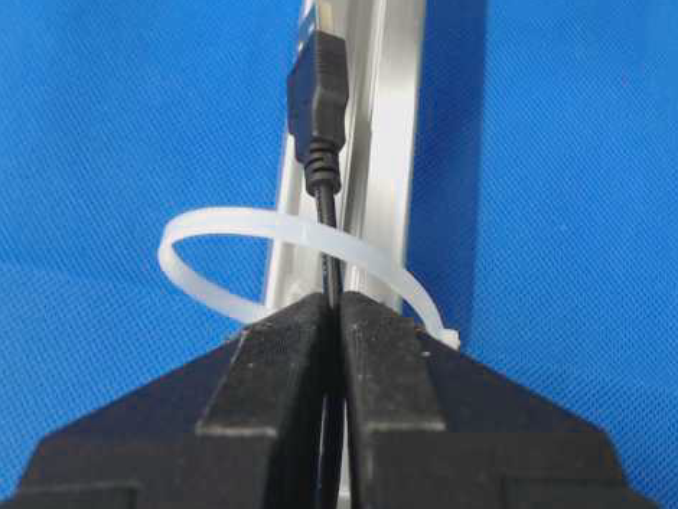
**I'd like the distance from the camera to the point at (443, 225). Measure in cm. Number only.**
24.6

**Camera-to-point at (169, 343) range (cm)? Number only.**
22.4

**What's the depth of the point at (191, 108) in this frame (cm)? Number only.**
25.1

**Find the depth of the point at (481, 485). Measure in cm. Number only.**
7.9

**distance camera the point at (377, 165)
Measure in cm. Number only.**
21.8

